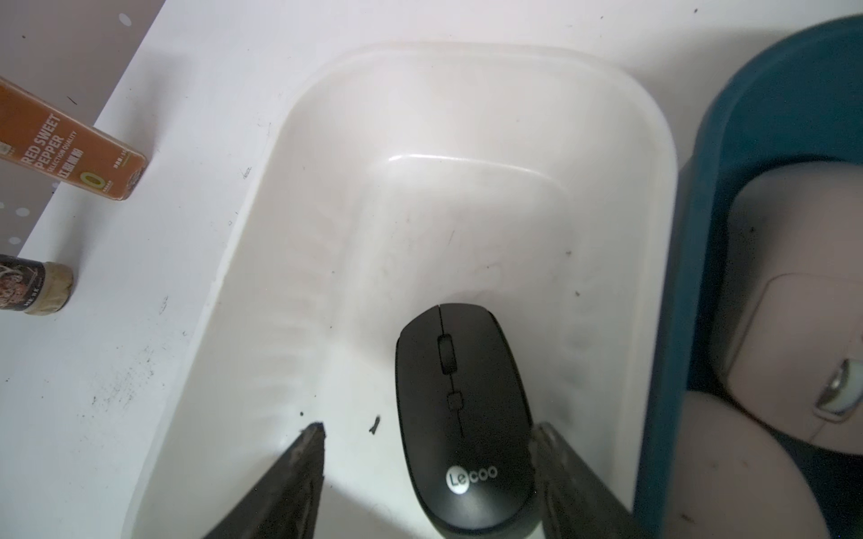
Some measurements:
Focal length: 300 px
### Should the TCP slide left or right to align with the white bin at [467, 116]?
right

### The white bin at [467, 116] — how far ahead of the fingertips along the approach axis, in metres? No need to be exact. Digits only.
0.12

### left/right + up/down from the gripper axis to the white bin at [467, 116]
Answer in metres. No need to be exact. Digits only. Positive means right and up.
[0.02, 0.08]

